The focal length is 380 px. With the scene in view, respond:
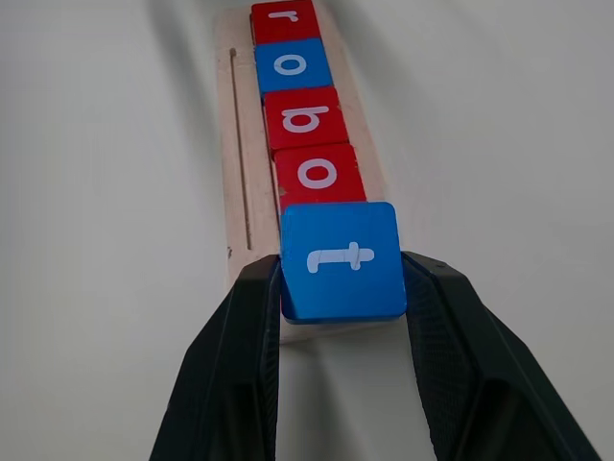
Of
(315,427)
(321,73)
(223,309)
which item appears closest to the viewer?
(223,309)

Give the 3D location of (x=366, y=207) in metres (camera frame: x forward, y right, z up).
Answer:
(0.099, 0.017, 0.006)

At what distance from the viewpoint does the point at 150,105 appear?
164 mm

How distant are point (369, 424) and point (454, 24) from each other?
7.17 inches

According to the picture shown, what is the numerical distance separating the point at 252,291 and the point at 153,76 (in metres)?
0.138

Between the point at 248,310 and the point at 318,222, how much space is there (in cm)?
3.5

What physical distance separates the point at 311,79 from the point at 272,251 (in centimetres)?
7.1

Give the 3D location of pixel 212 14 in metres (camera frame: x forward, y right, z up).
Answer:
(0.185, -0.044, 0.106)

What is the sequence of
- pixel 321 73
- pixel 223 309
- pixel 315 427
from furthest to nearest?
pixel 321 73
pixel 315 427
pixel 223 309

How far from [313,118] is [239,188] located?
0.037 metres

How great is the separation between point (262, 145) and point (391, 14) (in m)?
0.105

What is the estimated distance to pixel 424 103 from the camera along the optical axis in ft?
0.529

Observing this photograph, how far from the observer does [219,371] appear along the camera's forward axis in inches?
2.38

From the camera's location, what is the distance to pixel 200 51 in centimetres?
17.6

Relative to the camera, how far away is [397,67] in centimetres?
17.1

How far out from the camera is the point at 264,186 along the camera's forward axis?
0.442 feet

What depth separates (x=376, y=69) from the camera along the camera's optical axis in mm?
170

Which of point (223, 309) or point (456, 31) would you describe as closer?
point (223, 309)

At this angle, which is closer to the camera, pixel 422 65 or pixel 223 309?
pixel 223 309

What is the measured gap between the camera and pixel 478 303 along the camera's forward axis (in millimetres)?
69

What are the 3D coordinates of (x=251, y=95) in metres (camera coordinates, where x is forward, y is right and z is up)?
(0.154, -0.020, 0.055)

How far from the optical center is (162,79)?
0.170m

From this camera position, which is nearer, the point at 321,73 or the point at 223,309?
the point at 223,309
